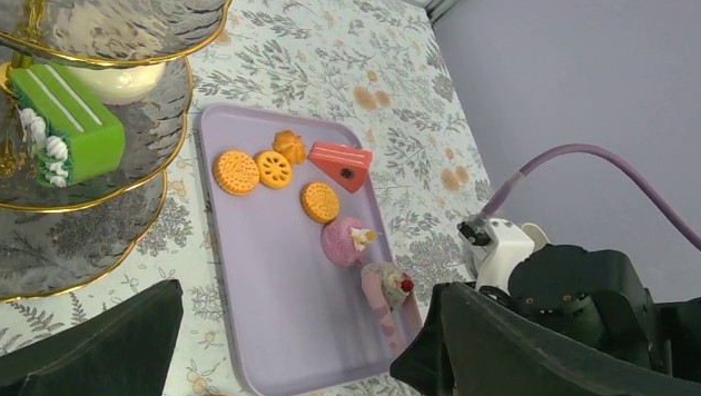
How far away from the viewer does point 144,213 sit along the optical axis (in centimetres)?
41.3

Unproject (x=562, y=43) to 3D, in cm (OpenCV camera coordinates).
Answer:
(33.8, -24.6, 80.4)

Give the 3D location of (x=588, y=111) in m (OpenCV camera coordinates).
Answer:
(0.366, -0.132, 0.771)

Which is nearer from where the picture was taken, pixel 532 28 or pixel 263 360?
pixel 263 360

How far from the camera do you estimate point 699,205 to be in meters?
0.663

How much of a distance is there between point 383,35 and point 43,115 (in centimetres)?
63.1

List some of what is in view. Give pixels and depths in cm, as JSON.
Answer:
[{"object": "lilac tray", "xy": [279, 280], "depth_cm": 47.2}, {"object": "pink cupcake", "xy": [345, 239], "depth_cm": 51.5}, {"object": "red slice", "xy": [341, 164], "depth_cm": 56.2}]

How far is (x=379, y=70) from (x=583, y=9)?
1.090 feet

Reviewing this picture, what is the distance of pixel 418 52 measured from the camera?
33.37 inches

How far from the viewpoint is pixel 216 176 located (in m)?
0.472

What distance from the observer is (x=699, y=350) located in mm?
292

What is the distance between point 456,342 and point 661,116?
0.712 meters

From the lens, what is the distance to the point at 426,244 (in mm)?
645

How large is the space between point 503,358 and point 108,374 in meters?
0.081

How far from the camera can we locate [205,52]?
540mm

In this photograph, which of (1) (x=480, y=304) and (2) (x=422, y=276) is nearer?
(1) (x=480, y=304)

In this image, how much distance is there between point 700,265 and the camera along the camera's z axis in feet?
2.164

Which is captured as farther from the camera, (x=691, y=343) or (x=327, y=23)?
(x=327, y=23)
